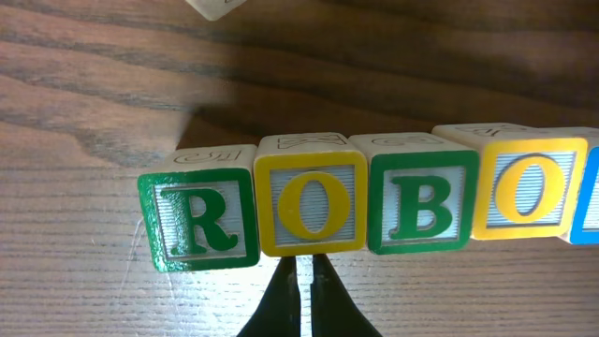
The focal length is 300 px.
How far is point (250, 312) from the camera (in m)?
0.12
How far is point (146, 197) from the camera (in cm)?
7.6
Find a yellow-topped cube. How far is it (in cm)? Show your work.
Position in the image: (311, 168)
Endpoints: (256, 197), (366, 190)
Apparent size = sqrt((366 - 256)^2 + (197 - 190)^2) = 110 px
Actual size ≈ 2.8 cm
Distance = focal length * actual size / apparent size = 300 * 2.8 / 110 = 7.6 cm
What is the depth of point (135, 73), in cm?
10.0
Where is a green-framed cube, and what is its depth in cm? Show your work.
Position in the image: (197, 188)
Endpoints: (143, 212), (253, 205)
Apparent size = sqrt((253 - 143)^2 + (212 - 205)^2) = 110 px
Actual size ≈ 2.8 cm
Distance = focal length * actual size / apparent size = 300 * 2.8 / 110 = 7.6 cm
